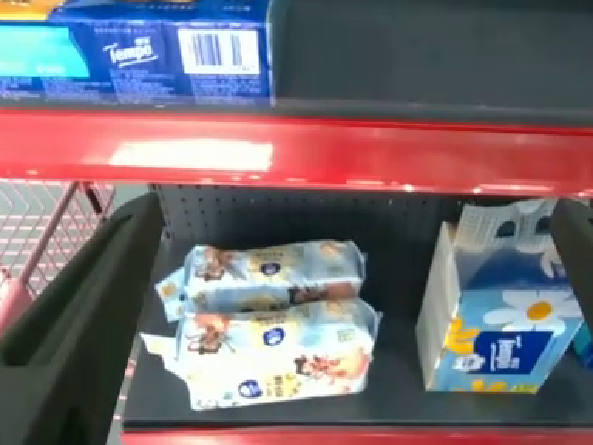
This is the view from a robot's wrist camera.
Could you work out the distance between the spot at (261, 11) and the spot at (581, 400)?
A: 397 millimeters B: 593 millimeters
-> B: 593 millimeters
Which lies at the greater depth: the spot at (272, 399) or the spot at (152, 84)?
A: the spot at (152, 84) B: the spot at (272, 399)
-> B: the spot at (272, 399)
From where this photo was taken, how far away is the spot at (261, 11)?
A: 253 millimeters B: 158 millimeters C: 98 millimeters
-> A: 253 millimeters
is the spot at (579, 340) nearer to camera compared to the spot at (349, 81)
A: Yes B: No
-> B: No
What's the camera depth reading for the spot at (581, 400)?
A: 598 millimeters B: 1577 millimeters C: 971 millimeters
-> A: 598 millimeters
Work out how far the spot at (443, 45) is from the camera's viewpoint.
A: 342 millimeters B: 539 millimeters
-> A: 342 millimeters
Any idea how far the spot at (152, 84) is from the spot at (443, 45)?
A: 192 millimeters B: 320 millimeters C: 532 millimeters D: 115 millimeters
-> A: 192 millimeters
